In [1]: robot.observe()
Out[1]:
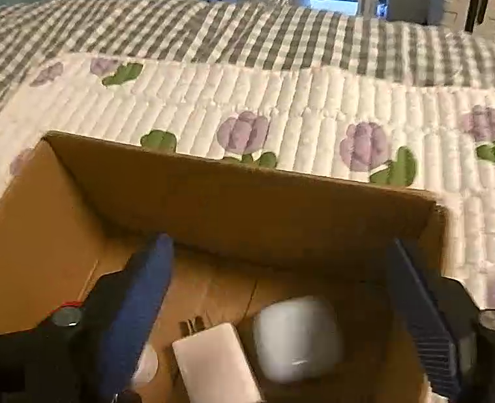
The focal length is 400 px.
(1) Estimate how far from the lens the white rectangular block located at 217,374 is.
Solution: From the lens, the white rectangular block located at 217,374 is about 0.215 m away.
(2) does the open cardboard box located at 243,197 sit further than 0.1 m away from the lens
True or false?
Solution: true
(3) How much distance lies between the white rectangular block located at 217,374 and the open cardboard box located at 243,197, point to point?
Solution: The segment joining the white rectangular block located at 217,374 and the open cardboard box located at 243,197 has a length of 0.103 m.
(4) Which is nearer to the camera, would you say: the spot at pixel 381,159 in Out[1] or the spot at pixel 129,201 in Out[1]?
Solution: Between the spot at pixel 381,159 in Out[1] and the spot at pixel 129,201 in Out[1], the lens is nearest to the spot at pixel 129,201 in Out[1].
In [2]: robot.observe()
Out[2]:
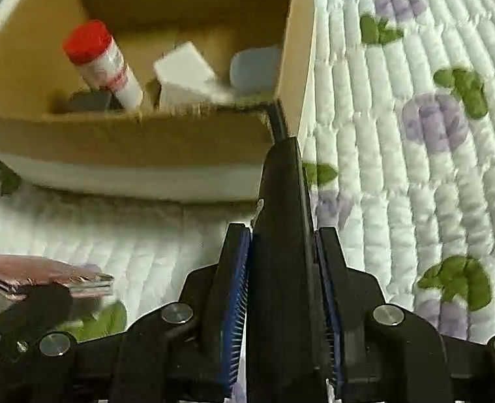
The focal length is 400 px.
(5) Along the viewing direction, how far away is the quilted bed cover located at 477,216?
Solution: The depth at the quilted bed cover located at 477,216 is 0.183 m.
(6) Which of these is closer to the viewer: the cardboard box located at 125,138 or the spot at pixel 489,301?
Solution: Depth-wise, of the cardboard box located at 125,138 and the spot at pixel 489,301, the nearer is the spot at pixel 489,301.
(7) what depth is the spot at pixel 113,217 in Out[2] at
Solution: Seen from the camera, the spot at pixel 113,217 in Out[2] lies at a depth of 0.270 m.
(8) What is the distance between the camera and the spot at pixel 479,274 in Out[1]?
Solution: From where the picture was taken, the spot at pixel 479,274 in Out[1] is about 0.225 m away.
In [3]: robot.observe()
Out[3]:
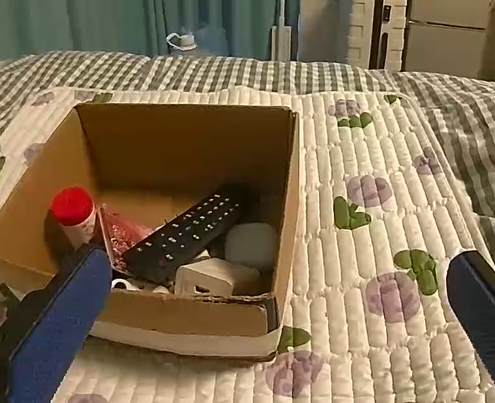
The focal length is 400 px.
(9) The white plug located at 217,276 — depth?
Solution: From the viewpoint of this photo, the white plug located at 217,276 is 0.296 m away.
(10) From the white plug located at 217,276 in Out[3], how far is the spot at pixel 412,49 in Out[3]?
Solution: The distance from the white plug located at 217,276 in Out[3] to the spot at pixel 412,49 in Out[3] is 1.721 m.
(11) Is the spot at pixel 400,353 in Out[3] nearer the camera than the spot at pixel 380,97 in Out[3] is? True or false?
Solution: true
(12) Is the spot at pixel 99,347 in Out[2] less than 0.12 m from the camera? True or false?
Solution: true
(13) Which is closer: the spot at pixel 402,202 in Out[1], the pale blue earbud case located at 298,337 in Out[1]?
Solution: Comparing the spot at pixel 402,202 in Out[1] with the pale blue earbud case located at 298,337 in Out[1], the nearer to the camera is the spot at pixel 402,202 in Out[1].
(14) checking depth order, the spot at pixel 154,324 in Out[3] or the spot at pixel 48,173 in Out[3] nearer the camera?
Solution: Measured from the camera, the closer of the spot at pixel 154,324 in Out[3] and the spot at pixel 48,173 in Out[3] is the spot at pixel 154,324 in Out[3].
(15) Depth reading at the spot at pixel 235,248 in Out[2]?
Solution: The picture puts the spot at pixel 235,248 in Out[2] at a depth of 0.109 m.
